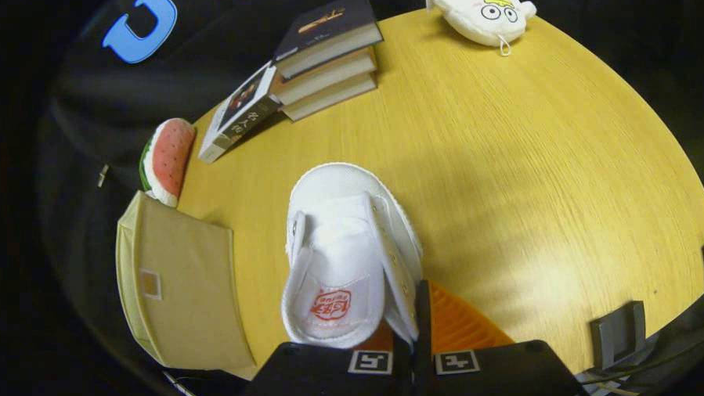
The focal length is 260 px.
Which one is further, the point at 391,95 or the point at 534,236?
the point at 391,95

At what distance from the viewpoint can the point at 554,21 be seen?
0.421 metres

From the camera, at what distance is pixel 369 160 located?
12.45 inches

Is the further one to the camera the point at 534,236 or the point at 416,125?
the point at 416,125

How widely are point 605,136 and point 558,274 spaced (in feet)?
0.615

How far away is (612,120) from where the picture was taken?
0.168m

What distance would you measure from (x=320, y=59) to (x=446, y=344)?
1.280 feet

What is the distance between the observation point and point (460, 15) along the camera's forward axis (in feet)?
0.846

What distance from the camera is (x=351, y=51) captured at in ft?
1.007

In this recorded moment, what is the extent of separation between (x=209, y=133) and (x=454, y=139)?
52.5 cm

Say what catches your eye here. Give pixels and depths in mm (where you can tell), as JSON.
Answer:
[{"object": "wooden table", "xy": [533, 151], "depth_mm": 216}, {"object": "beige fabric storage box", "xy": [178, 283]}, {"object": "white shoe", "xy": [344, 260]}, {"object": "watermelon-slice plush", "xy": [167, 159]}]

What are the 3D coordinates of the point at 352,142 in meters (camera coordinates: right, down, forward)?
(-0.001, -0.085, 0.343)

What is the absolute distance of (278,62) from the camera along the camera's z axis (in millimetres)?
325

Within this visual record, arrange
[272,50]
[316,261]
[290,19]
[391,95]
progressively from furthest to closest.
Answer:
[272,50] > [290,19] > [391,95] > [316,261]

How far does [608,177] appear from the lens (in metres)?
0.162

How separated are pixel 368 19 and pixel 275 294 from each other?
450 millimetres

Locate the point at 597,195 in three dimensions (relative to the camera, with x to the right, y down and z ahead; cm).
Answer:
(23.5, 0.1, 16.5)

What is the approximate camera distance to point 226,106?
0.518 metres
